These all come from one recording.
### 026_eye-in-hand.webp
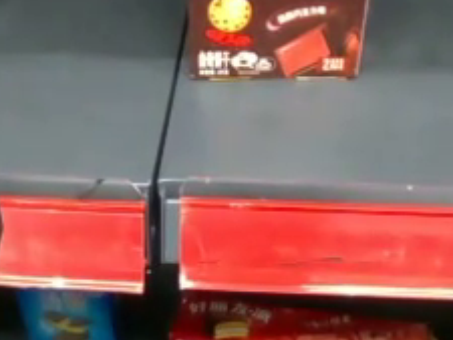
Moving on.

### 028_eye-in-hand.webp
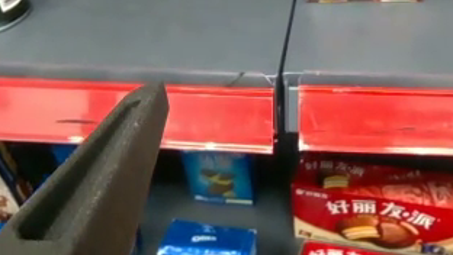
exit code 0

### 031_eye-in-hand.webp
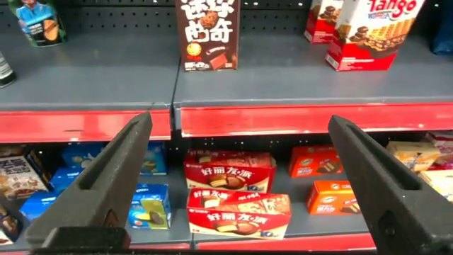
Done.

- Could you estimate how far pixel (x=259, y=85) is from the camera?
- 33.4 cm
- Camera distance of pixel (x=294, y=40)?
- 48.3 cm
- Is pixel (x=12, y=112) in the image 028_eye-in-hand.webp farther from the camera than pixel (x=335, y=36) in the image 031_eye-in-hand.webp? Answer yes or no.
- no
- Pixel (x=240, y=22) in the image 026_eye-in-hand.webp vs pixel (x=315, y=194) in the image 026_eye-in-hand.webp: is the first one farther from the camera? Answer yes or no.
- yes
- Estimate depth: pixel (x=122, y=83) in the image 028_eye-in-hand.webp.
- 29.8 cm
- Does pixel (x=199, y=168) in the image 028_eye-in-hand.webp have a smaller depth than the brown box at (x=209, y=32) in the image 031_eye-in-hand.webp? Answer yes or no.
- no
